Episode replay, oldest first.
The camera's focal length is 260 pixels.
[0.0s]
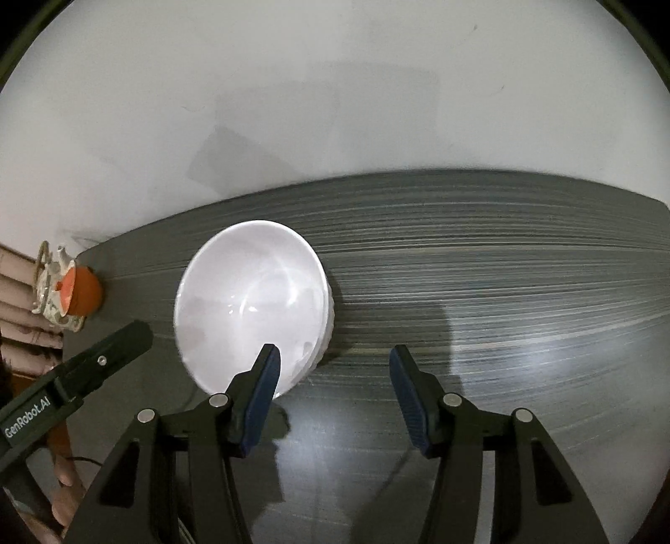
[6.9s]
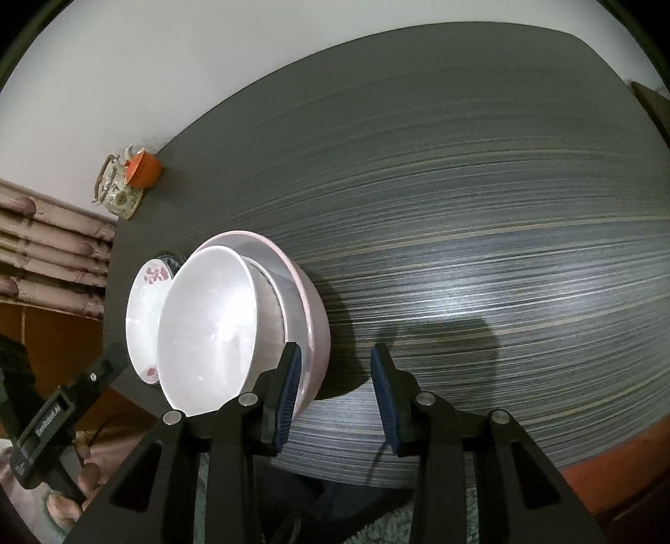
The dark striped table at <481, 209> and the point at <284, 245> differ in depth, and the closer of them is the dark striped table at <481, 209>.
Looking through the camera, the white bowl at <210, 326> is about 17.2 centimeters away.
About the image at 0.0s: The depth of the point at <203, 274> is 16.9 centimeters.
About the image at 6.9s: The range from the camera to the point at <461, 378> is 16.3 centimeters.
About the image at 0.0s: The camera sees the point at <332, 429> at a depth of 16.2 centimeters.
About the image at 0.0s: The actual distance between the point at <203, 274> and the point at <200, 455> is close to 14.3 centimeters.
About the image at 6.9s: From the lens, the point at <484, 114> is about 18.1 centimeters away.
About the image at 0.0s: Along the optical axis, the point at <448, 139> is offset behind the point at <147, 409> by 10.9 centimeters.
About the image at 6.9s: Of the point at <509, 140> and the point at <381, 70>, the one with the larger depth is the point at <381, 70>.
